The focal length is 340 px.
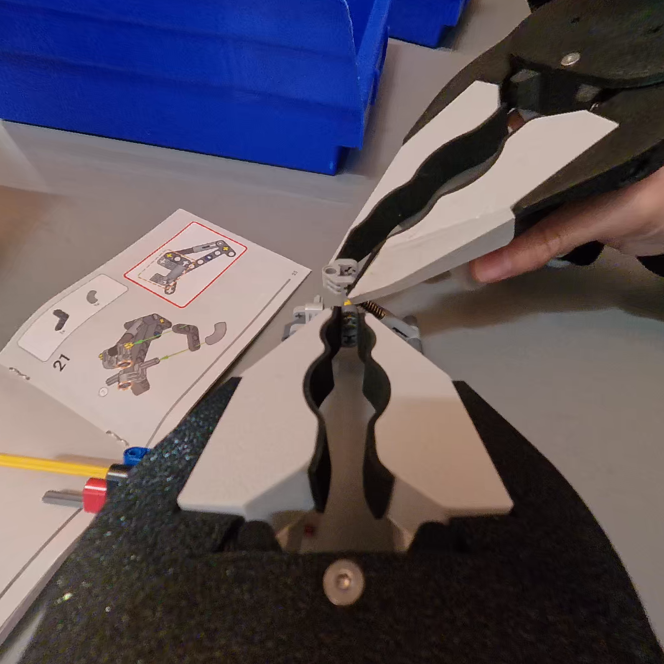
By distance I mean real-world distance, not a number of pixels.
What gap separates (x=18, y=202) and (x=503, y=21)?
2.110ft

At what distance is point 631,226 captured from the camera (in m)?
0.132

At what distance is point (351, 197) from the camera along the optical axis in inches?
10.00

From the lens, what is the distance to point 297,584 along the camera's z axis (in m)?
0.048

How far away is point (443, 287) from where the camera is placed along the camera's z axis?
0.213 metres

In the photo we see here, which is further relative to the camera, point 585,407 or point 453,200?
point 585,407

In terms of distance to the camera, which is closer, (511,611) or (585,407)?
(511,611)

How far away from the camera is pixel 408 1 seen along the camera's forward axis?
16.63 inches

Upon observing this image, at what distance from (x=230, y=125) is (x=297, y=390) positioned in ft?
0.747

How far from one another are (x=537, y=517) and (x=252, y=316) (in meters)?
0.165

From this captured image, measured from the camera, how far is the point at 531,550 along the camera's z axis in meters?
0.054

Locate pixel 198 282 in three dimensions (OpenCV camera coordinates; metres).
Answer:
(-0.079, -0.028, 0.206)

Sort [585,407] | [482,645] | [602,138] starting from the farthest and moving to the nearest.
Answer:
[585,407] → [602,138] → [482,645]

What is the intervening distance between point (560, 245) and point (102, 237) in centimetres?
25.4

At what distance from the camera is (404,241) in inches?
4.96

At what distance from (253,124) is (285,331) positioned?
0.162 metres

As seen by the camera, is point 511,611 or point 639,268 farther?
point 639,268

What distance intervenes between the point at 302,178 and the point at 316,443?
0.234m

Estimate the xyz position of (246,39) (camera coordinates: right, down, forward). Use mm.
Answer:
(-46, -158, 196)

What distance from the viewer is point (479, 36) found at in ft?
1.557

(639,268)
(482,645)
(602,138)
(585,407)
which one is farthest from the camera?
(639,268)

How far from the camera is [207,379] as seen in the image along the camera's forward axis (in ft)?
0.559

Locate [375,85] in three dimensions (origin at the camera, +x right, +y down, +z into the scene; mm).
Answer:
(32, -177, 254)
